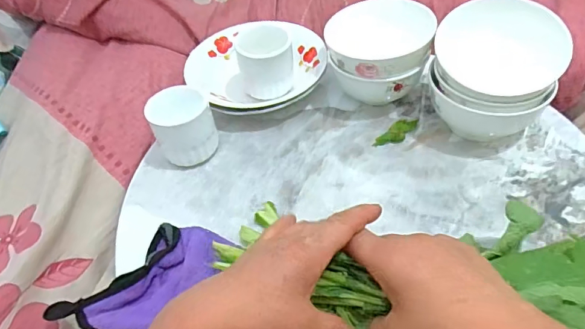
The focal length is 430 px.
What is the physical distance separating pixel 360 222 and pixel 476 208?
0.166m

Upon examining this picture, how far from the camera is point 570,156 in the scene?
1.461 ft

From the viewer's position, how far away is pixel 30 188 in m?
0.464

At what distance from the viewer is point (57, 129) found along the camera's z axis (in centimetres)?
50.2

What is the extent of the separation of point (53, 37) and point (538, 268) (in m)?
0.676

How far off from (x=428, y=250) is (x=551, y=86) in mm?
250

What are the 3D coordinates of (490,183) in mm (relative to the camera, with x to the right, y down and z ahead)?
(196, 19, 430)

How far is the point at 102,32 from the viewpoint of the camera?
61.8 cm

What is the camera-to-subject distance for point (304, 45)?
0.572 metres

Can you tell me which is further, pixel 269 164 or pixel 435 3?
pixel 435 3

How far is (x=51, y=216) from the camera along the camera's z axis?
17.27 inches

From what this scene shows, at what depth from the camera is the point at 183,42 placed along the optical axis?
0.591 meters

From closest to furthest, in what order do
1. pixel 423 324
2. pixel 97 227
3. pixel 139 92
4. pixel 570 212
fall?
pixel 423 324 → pixel 570 212 → pixel 97 227 → pixel 139 92

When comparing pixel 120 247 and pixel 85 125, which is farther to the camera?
pixel 85 125

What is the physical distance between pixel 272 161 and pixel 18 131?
12.31 inches

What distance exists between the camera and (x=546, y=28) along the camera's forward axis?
416 mm

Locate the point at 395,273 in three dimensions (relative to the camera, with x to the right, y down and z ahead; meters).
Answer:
(0.062, 0.066, 0.261)

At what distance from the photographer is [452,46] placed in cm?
43.1

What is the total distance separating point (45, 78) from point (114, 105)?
4.92 inches

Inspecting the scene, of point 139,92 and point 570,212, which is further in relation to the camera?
point 139,92

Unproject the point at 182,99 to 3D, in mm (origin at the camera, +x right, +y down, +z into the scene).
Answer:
(-113, -67, 445)

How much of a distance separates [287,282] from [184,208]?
21.7 cm

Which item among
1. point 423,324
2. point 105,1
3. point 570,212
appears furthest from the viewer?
point 105,1
